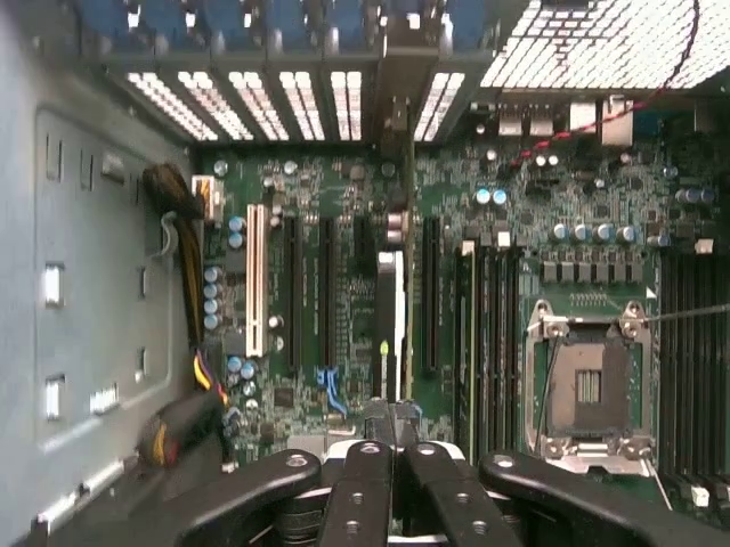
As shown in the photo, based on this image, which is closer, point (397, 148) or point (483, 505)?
point (483, 505)

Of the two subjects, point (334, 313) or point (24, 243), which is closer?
point (24, 243)

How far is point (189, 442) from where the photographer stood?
0.217 metres

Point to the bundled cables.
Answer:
[184, 194]

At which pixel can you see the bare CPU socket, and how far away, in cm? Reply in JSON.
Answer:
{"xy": [587, 389], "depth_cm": 26.8}

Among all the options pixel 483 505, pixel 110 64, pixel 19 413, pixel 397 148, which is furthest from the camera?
pixel 397 148

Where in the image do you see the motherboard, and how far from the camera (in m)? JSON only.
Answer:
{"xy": [343, 184], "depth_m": 0.271}

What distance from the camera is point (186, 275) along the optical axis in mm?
256

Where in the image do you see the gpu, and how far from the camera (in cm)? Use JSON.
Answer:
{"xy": [390, 320], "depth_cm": 19.1}

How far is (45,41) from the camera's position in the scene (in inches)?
5.72

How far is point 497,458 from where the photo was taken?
0.104 metres

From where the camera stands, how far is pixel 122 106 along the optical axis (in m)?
0.193

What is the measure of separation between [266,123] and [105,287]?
112 millimetres

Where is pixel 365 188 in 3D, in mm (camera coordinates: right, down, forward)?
(1, -55, 271)

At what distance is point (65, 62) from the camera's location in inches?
6.12

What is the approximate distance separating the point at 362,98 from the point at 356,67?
0.029m

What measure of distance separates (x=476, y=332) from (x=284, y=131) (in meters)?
0.158

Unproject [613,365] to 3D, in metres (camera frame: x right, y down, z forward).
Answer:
(0.150, 0.052, 0.268)

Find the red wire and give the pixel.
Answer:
[570, 133]

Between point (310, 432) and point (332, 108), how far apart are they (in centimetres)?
18.2

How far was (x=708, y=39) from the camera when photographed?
0.611 ft

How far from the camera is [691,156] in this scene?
0.271 m
